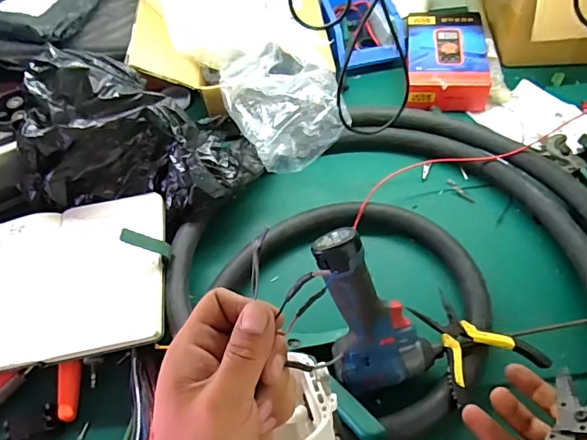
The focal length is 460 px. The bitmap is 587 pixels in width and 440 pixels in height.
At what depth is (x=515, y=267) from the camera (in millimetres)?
635

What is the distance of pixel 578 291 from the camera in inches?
23.17

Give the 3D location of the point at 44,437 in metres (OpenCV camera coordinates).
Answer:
(-0.279, 0.244, 0.519)

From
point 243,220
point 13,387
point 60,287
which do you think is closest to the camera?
point 13,387

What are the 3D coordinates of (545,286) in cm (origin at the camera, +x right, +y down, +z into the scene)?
(33.0, 8.7, 60.8)

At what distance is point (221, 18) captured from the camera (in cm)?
68.0

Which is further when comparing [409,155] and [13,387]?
[409,155]

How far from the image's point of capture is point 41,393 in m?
0.546

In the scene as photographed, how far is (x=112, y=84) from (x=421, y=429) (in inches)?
22.80

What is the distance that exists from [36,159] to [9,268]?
0.490 ft

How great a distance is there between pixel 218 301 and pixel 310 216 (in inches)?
15.29

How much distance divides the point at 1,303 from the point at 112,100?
0.987 feet

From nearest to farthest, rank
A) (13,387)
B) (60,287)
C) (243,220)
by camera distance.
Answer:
(13,387) < (60,287) < (243,220)

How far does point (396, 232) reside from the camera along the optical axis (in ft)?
2.133

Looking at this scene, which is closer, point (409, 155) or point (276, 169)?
point (276, 169)

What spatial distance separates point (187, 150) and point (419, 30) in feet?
1.617

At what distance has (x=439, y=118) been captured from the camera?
702mm

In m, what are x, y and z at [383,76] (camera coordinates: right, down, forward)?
(0.163, -0.258, 0.834)

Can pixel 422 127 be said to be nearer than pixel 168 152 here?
No

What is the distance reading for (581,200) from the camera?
617 millimetres

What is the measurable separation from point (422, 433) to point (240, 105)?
47.4 centimetres

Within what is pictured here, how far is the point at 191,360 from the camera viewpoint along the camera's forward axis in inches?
9.61

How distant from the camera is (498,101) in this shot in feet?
2.528
